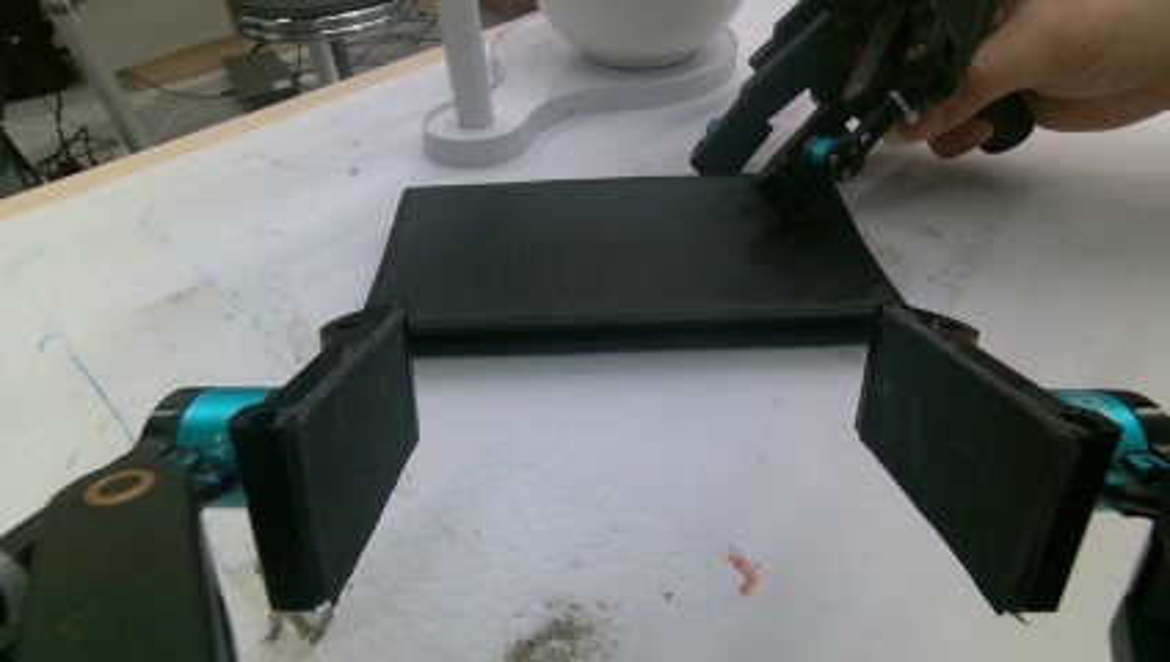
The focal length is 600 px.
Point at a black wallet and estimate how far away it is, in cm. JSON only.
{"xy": [636, 263], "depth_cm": 22.7}
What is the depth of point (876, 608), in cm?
15.0
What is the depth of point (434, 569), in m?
0.160
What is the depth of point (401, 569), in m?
0.159
